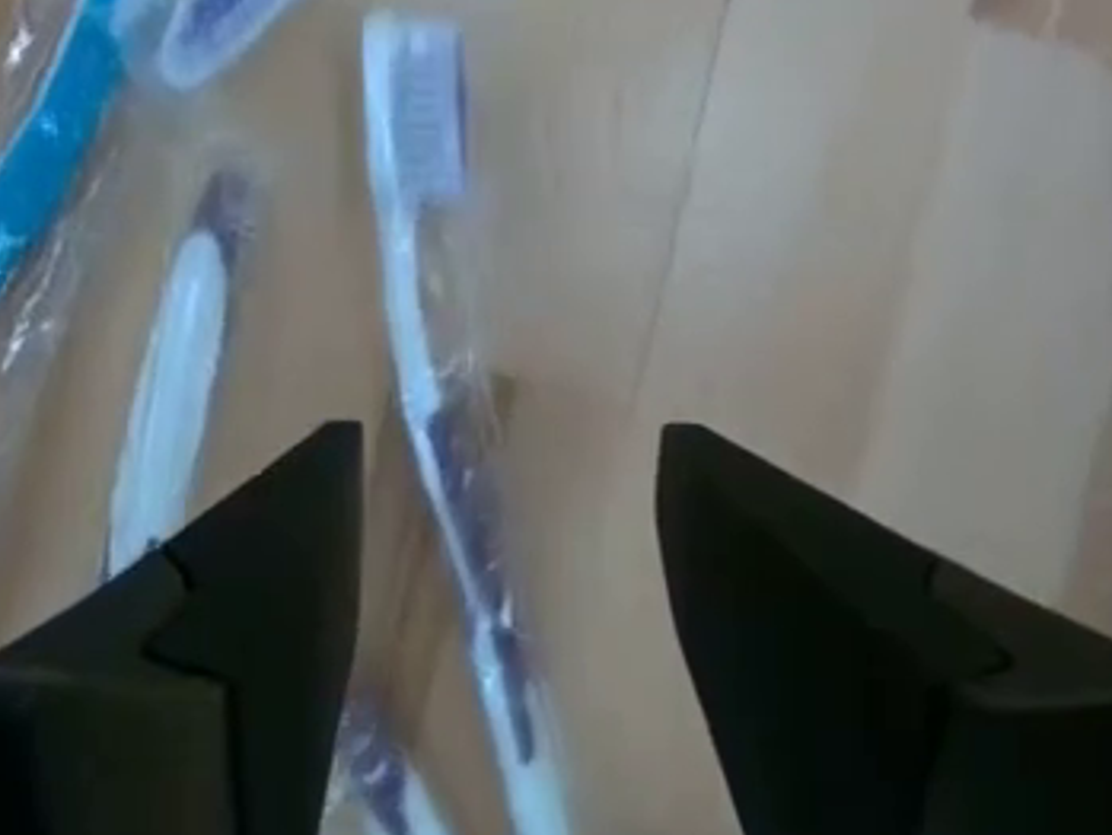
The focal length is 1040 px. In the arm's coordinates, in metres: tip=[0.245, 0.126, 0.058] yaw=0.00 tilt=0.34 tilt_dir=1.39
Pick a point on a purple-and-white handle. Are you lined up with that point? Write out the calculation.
Purple-and-white handle: pixel (460, 470)
Going straight down, the gripper lands at: (449, 388)
Error right in the picture ≈ 0.002 m
Error up in the picture ≈ -0.014 m
Picture right, in the arm's axes = (cos(yaw), sin(yaw)) = (cos(0.00), sin(0.00)) = (1.000, 0.000)
Picture up, in the arm's axes = (-sin(yaw), cos(yaw)) = (0.000, 1.000)
Move = error right × picture right + error up × picture up = 0.002 × (1.000, 0.000) + (-0.014) × (0.000, 1.000) = (0.002, -0.014) m
Target = tip + move = (0.245, 0.126) + (0.002, -0.014) = (0.247, 0.112) m
Length of the move = √(0.002² + (-0.014)²) = 0.014 m
Lined up (within 0.02 m)? 0.014 < 0.02, so yes
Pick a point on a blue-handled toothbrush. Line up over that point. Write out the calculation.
Blue-handled toothbrush: pixel (36, 189)
Going straight down, the gripper lands at: (449, 388)
Error right in the picture ≈ -0.068 m
Error up in the picture ≈ 0.034 m
Picture right, in the arm's axes = (cos(yaw), sin(yaw)) = (cos(0.00), sin(0.00)) = (1.000, 0.000)
Picture up, in the arm's axes = (-sin(yaw), cos(yaw)) = (0.000, 1.000)
Move = error right × picture right + error up × picture up = -0.068 × (1.000, 0.000) + 0.034 × (0.000, 1.000) = (-0.068, 0.034) m
Target = tip + move = (0.245, 0.126) + (-0.068, 0.034) = (0.177, 0.160) m
Length of the move = √((-0.068)² + 0.034²) = 0.076 m
Already lined up (within 0.02 m)? 0.076 ≥ 0.02, so no
